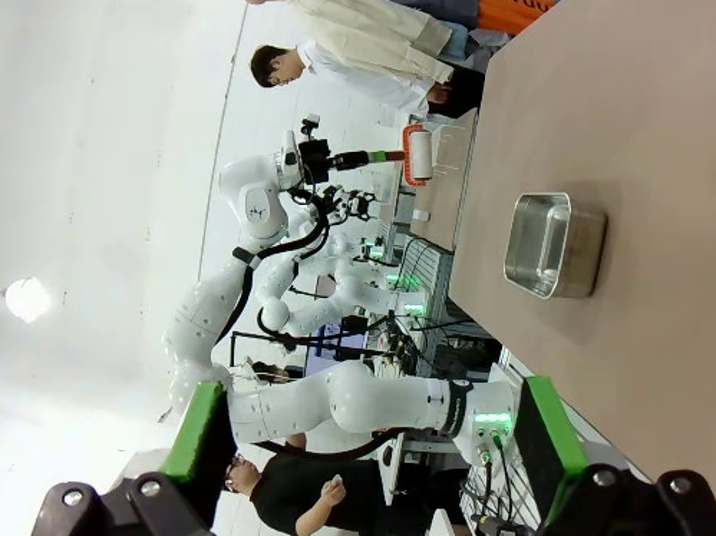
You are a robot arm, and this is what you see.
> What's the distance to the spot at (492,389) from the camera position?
Roughly 108 cm.
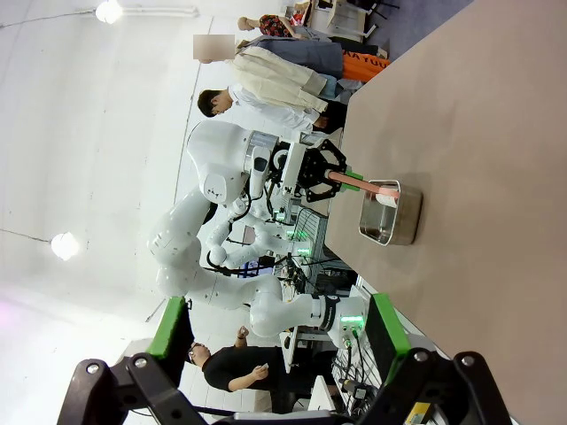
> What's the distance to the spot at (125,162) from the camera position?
Roughly 421 cm.
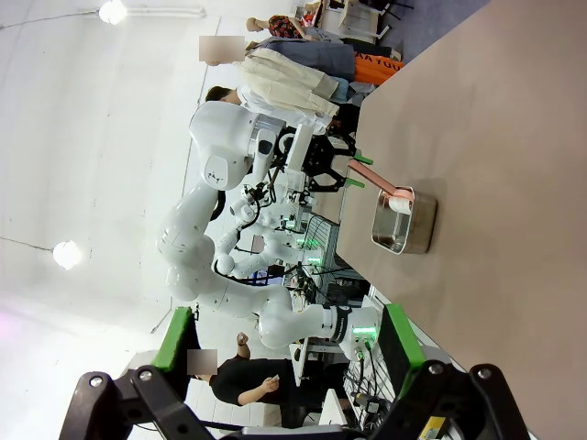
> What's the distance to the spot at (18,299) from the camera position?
Roughly 346 cm.
